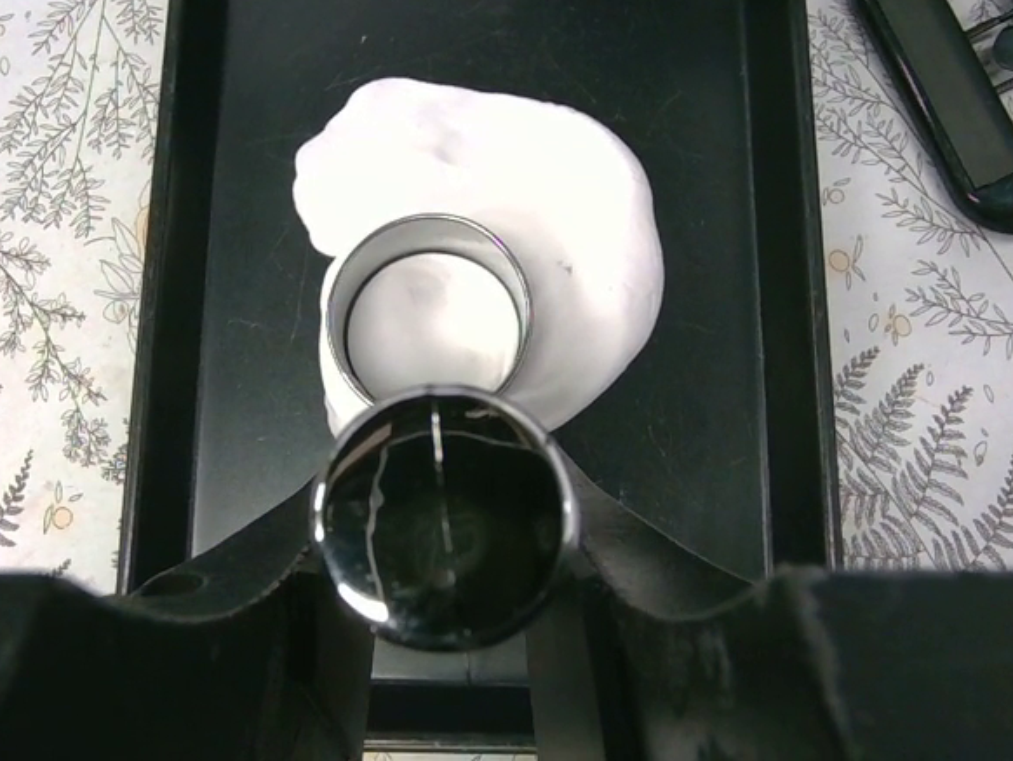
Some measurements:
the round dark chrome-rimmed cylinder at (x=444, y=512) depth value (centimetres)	8
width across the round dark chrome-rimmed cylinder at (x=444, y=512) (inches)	1
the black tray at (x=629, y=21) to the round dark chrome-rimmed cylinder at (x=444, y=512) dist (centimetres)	28
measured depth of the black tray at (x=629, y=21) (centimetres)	31
